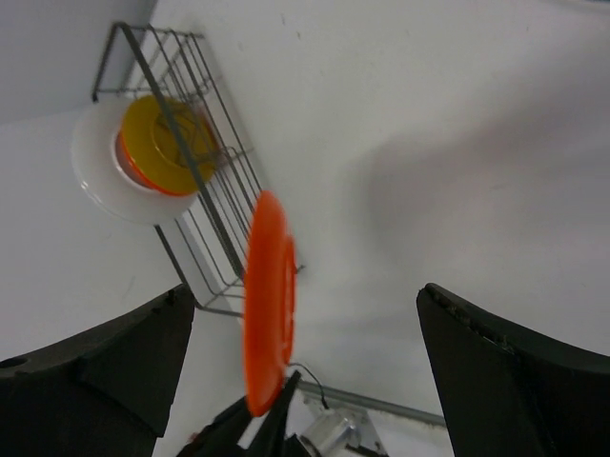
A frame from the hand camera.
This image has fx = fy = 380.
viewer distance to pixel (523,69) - 0.255m
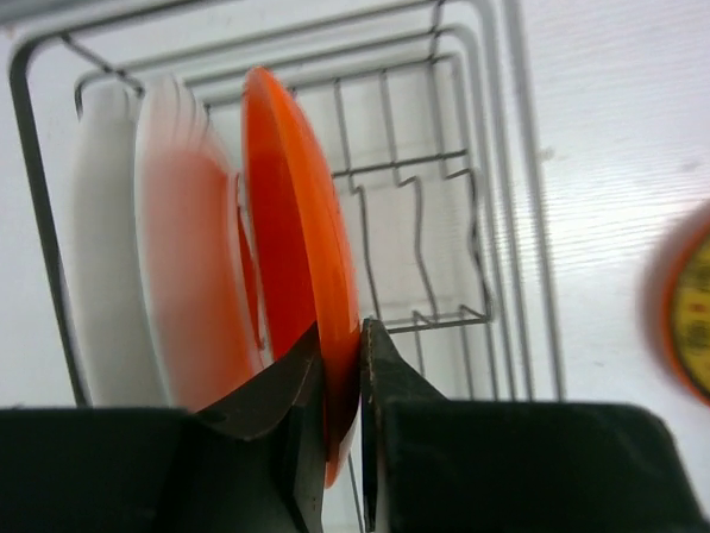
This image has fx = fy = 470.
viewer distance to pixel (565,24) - 0.297m
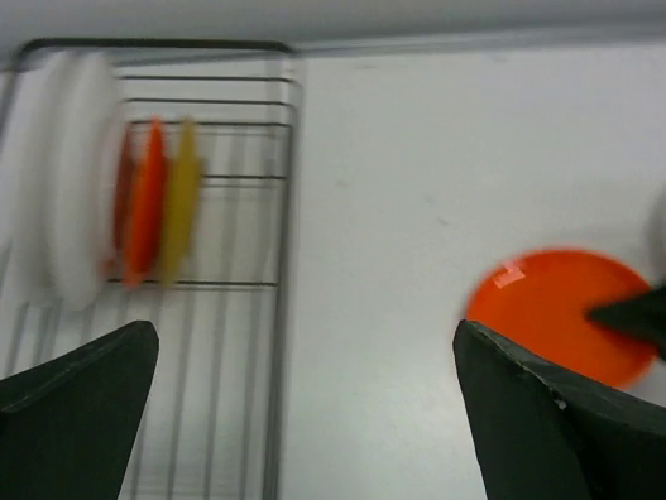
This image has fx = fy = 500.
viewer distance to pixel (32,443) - 0.084m
